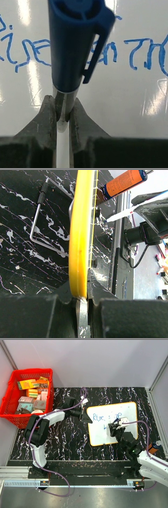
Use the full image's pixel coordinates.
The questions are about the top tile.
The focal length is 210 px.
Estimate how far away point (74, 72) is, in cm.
6.6
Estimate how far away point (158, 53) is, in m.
0.187
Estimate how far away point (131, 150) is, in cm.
3.4
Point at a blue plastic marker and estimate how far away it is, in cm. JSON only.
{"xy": [76, 25], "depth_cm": 4.5}
